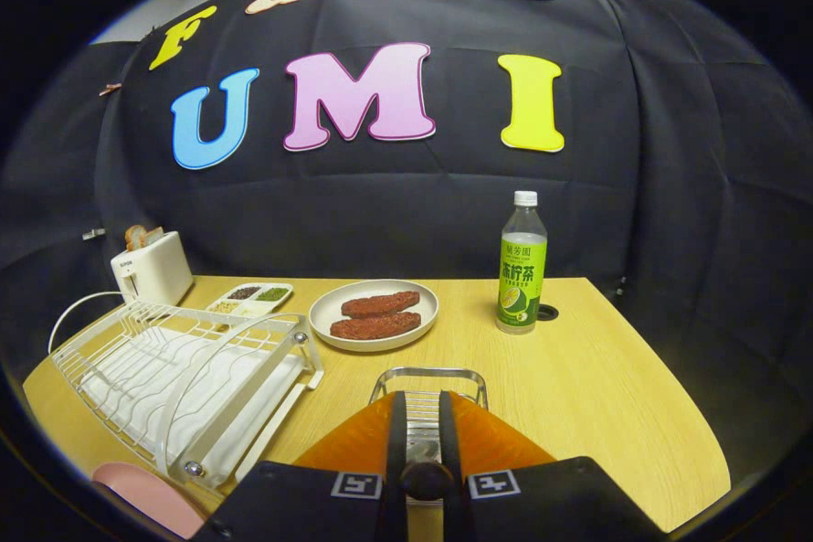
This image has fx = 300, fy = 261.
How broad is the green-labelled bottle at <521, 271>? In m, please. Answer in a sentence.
The estimated width of the green-labelled bottle at <521, 271> is 0.060 metres.
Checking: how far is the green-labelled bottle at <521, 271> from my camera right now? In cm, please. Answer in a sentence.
The green-labelled bottle at <521, 271> has a depth from the camera of 36.5 centimetres.
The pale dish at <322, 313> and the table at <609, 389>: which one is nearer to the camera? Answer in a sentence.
Of the two, the pale dish at <322, 313> and the table at <609, 389>, the one nearest the camera is the table.
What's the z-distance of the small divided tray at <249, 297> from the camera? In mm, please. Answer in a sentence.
The small divided tray at <249, 297> appears at a camera distance of 521 millimetres.
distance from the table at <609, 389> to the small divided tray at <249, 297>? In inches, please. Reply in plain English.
Straight-line distance, the table at <609, 389> to the small divided tray at <249, 297>: 24.3 inches.
